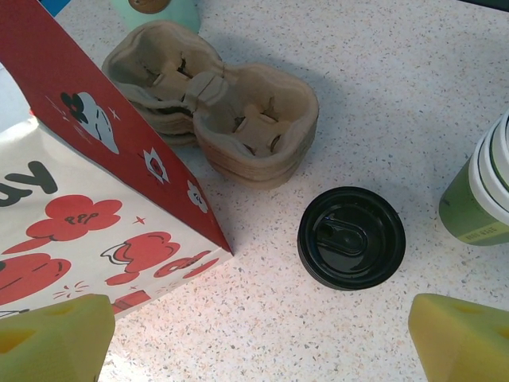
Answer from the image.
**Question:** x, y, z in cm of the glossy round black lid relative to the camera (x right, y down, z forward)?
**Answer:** [8.7, 3.9, 28.2]

